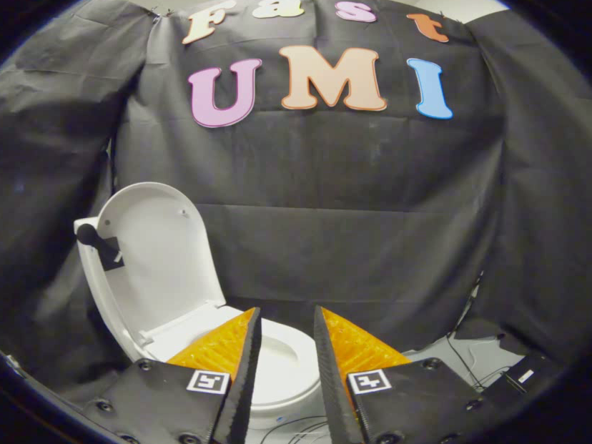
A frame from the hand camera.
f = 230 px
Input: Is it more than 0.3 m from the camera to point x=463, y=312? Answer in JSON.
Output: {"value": true}
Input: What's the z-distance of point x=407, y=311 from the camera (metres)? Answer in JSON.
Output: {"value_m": 0.797}
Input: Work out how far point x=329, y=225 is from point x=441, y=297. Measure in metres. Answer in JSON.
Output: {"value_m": 0.590}
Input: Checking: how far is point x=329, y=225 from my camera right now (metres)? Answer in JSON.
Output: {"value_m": 0.774}
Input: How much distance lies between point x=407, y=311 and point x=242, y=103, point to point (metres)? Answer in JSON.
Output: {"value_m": 1.084}
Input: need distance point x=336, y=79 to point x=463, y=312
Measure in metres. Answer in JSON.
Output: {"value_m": 1.198}
